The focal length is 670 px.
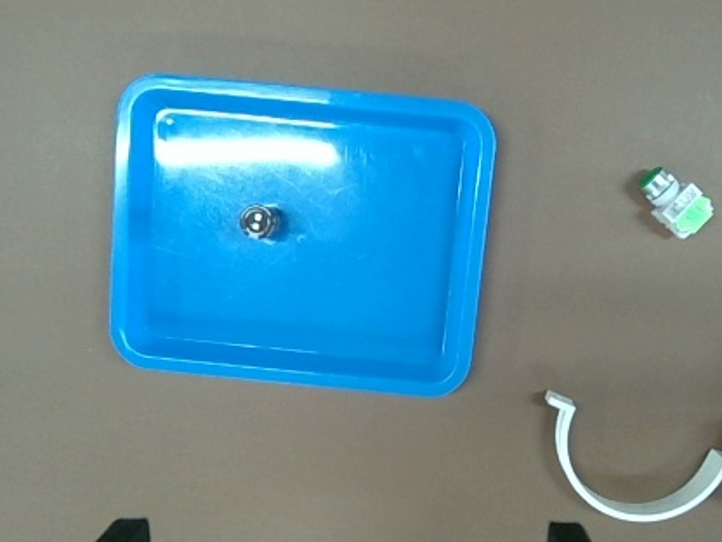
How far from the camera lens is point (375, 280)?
632mm

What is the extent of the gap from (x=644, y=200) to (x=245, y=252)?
37.2 centimetres

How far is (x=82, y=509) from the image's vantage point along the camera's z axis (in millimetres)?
674

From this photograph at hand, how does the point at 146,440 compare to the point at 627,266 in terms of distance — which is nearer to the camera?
the point at 627,266

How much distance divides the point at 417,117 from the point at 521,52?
0.111m

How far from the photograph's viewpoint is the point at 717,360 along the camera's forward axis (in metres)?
0.620

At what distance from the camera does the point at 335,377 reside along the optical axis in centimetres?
61.6

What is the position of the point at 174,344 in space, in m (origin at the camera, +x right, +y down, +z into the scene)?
(-0.176, 0.071, 0.642)

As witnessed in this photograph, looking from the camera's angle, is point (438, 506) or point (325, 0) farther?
point (438, 506)

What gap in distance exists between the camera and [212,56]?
2.038 feet

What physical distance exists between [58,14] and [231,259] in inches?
10.51

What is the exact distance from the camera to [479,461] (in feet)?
2.113

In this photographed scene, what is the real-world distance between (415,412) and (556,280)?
7.21 inches

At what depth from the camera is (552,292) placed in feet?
2.045

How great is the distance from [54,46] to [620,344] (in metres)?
0.590

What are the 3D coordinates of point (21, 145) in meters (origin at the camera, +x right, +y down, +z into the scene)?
(-0.313, -0.116, 0.640)

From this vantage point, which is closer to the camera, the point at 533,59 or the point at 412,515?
the point at 533,59

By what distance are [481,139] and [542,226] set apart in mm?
101

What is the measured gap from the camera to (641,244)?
0.614 metres

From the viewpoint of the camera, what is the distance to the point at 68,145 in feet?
2.091

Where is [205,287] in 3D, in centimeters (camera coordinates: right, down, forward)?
(-14.6, 1.6, 64.3)
